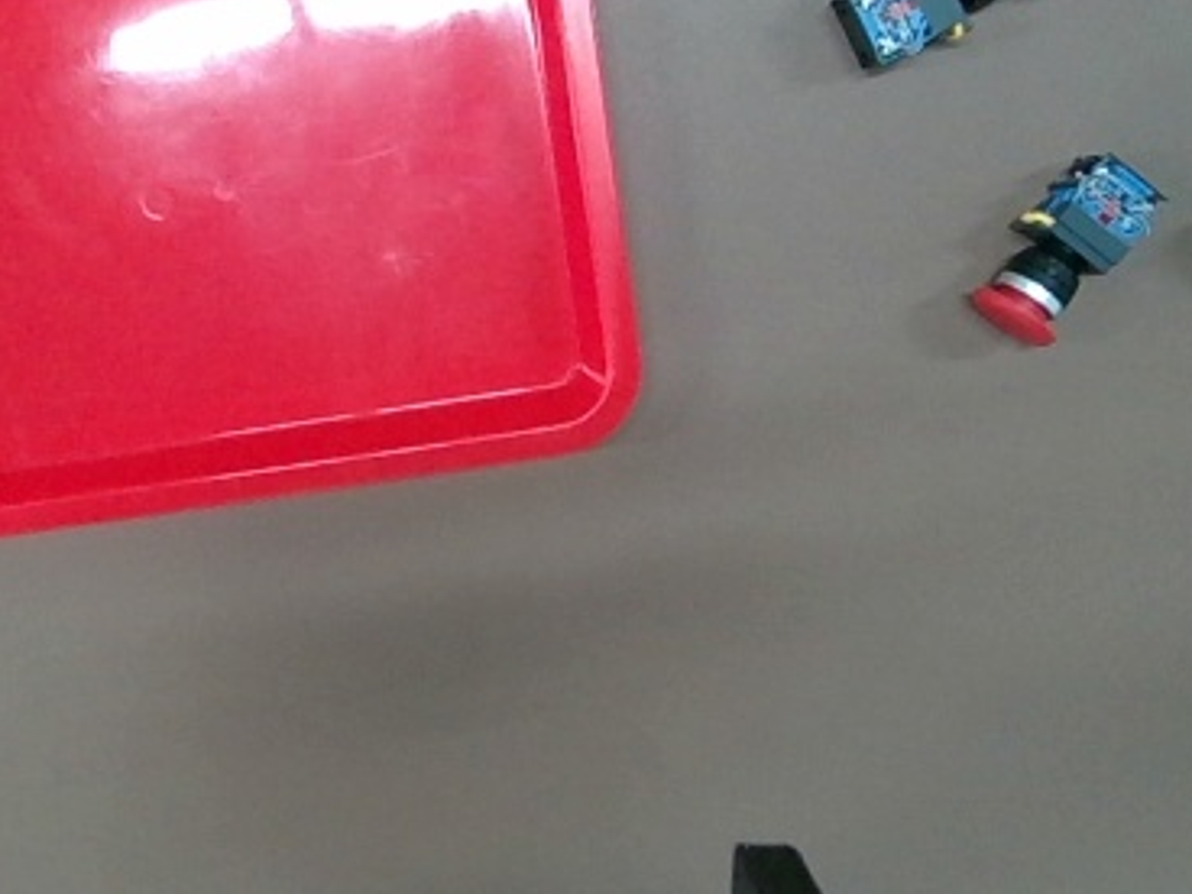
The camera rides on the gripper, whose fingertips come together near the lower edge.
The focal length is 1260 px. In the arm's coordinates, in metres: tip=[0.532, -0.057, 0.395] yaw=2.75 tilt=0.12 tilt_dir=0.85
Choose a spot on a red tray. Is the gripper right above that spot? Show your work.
Red tray: pixel (215, 163)
Spot straight below the gripper: (455, 355)
Error right in the picture ≈ -0.103 m
Error up in the picture ≈ 0.085 m
Picture right, in the arm's axes = (cos(yaw), sin(yaw)) = (cos(2.75), sin(2.75)) = (-0.924, 0.382)
Picture up, in the arm's axes = (-sin(yaw), cos(yaw)) = (-0.382, -0.924)
Move = error right × picture right + error up × picture up = -0.103 × (-0.924, 0.382) + 0.085 × (-0.382, -0.924) = (0.063, -0.118) m
Goal = tip + move = (0.532, -0.057) + (0.063, -0.118) = (0.595, -0.175) m
Length of the move = √(0.063² + (-0.118)²) = 0.134 m
Lined up (within 0.02 m)? 0.134 ≥ 0.02, so no
